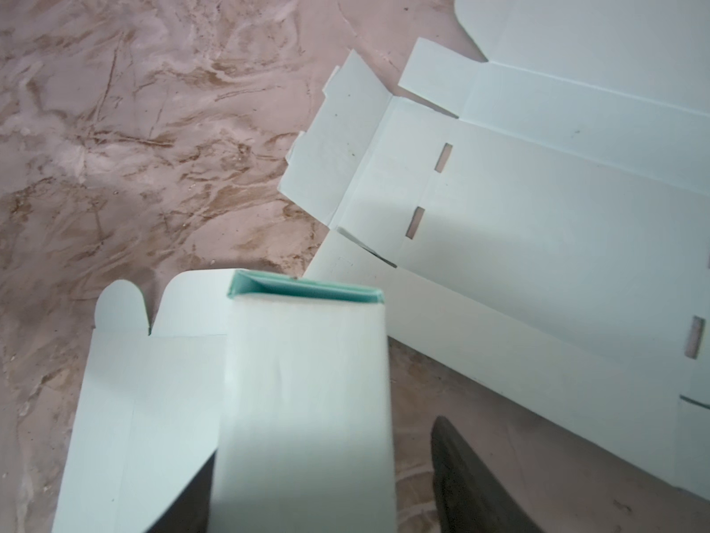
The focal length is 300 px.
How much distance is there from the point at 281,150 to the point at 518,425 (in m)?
0.209

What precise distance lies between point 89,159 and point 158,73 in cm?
8.7

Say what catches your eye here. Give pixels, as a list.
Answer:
- side wall (301, 392)

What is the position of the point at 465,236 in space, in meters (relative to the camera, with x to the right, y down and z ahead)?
(0.064, -0.016, 0.177)

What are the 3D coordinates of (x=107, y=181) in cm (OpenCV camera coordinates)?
(-19.2, -6.2, 22.3)

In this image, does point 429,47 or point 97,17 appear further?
point 97,17

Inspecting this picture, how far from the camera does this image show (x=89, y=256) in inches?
8.24

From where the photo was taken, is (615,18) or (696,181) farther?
(615,18)

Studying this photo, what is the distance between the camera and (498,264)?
17.1cm

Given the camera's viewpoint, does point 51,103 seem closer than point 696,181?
No

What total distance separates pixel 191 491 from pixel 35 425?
213 mm

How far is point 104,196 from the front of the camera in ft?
0.723

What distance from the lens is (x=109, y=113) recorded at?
0.240 m

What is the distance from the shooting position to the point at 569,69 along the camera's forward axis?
190 millimetres

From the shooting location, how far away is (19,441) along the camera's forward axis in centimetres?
18.3

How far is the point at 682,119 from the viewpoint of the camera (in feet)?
0.564

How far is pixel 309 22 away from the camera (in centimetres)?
23.5

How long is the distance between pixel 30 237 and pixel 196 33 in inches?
8.03
